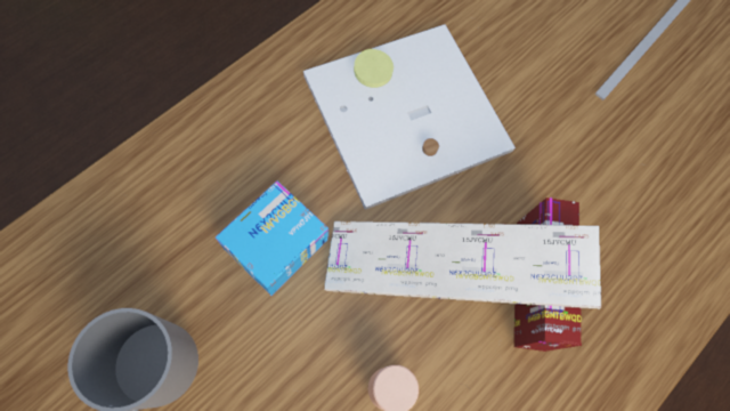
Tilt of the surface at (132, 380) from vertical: 90 degrees
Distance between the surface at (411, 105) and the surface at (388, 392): 320 millimeters
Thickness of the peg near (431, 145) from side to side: 18 millimeters
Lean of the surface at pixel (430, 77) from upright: 90 degrees
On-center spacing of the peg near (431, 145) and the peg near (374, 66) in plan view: 118 millimeters
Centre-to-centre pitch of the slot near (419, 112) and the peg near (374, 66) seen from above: 76 millimeters
